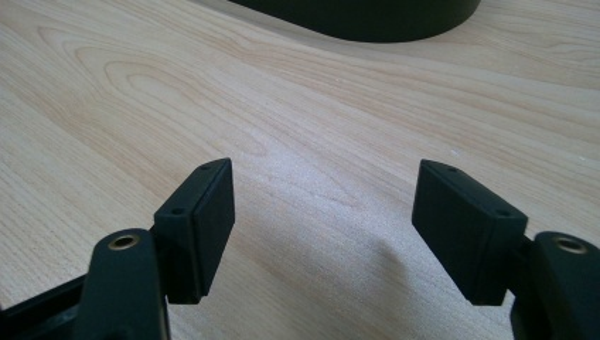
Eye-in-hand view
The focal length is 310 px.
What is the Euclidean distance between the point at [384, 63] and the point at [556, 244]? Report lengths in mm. 139mm
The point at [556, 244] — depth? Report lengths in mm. 61mm
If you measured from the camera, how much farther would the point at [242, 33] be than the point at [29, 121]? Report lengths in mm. 35mm
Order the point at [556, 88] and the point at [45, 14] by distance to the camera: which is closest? The point at [556, 88]
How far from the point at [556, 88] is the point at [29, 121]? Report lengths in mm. 281mm
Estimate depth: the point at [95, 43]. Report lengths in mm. 200mm
